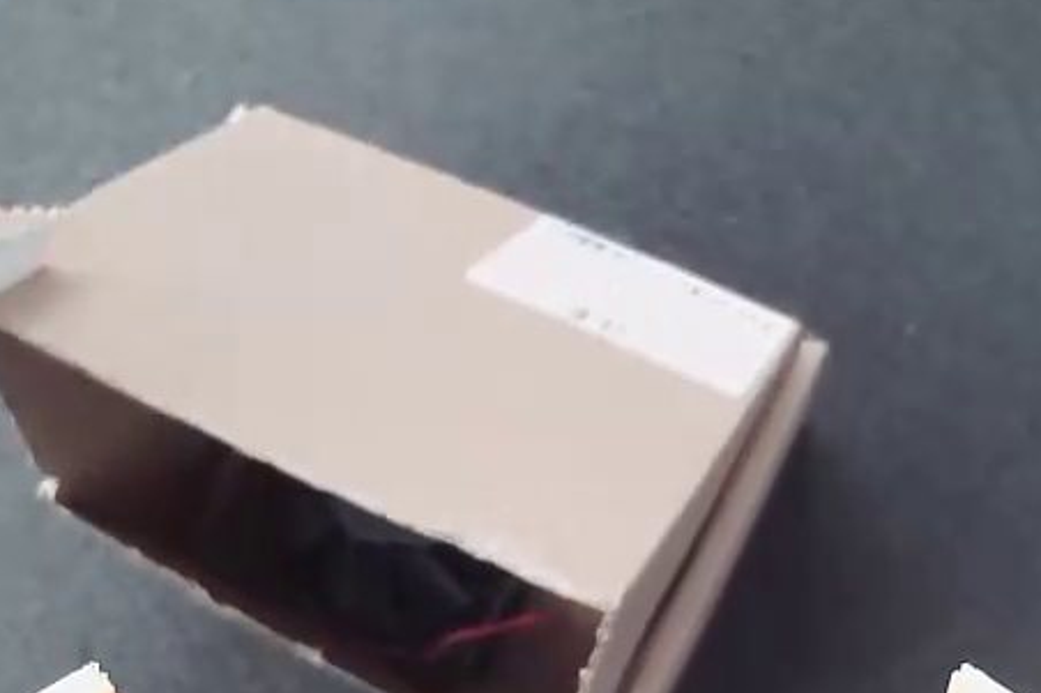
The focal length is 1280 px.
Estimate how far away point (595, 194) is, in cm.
41.3
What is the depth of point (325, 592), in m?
0.397
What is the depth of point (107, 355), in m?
0.262
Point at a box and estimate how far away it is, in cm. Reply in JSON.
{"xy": [447, 436], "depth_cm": 25.7}
